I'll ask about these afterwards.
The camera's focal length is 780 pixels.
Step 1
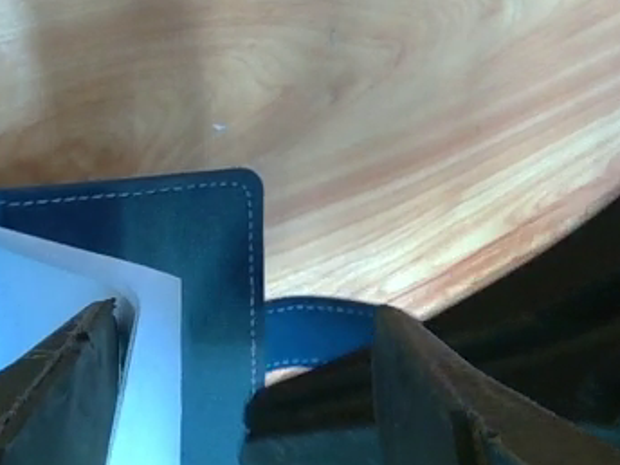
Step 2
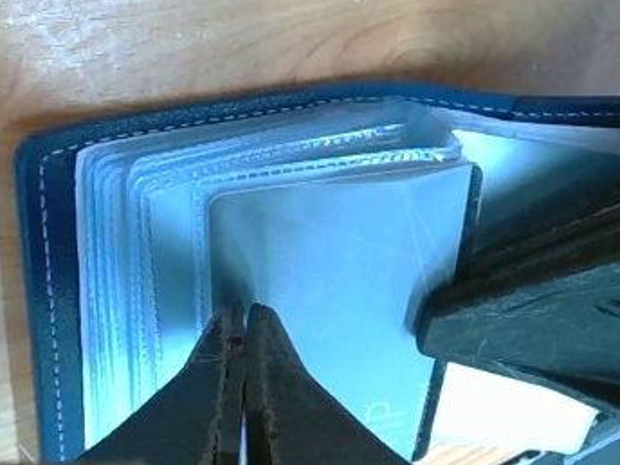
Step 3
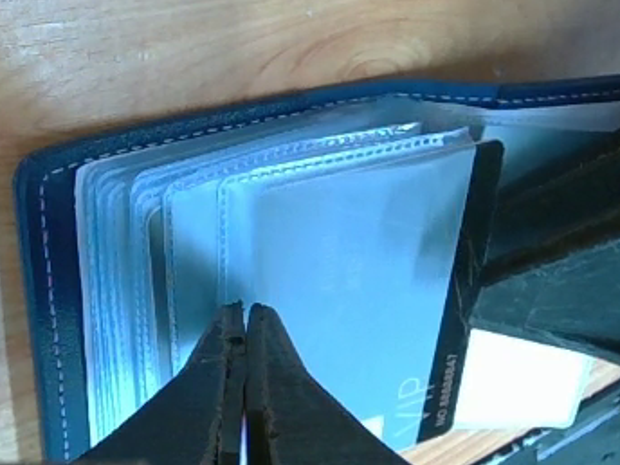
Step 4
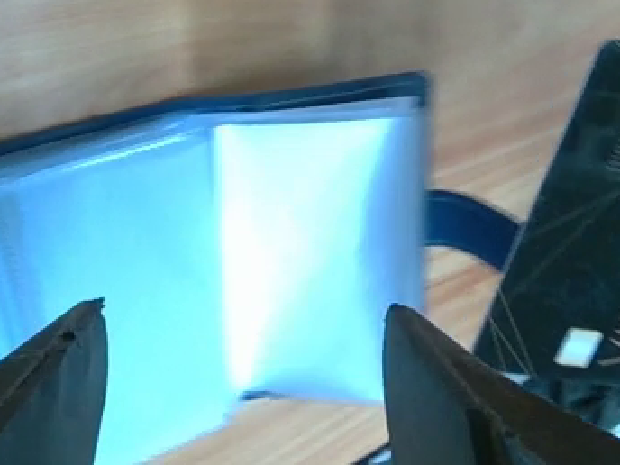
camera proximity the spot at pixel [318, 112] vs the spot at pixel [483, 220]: the spot at pixel [318, 112]
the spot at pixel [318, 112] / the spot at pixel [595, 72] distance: 0.078 m
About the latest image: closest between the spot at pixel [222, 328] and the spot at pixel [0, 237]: the spot at pixel [0, 237]
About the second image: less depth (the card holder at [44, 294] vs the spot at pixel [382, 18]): the card holder at [44, 294]
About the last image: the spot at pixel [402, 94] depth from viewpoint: 0.230 m
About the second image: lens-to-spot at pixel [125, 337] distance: 0.143 m
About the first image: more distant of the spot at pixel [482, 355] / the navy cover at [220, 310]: the navy cover at [220, 310]
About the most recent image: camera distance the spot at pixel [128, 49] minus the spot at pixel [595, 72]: 0.036 m
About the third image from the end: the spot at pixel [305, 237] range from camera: 0.148 m
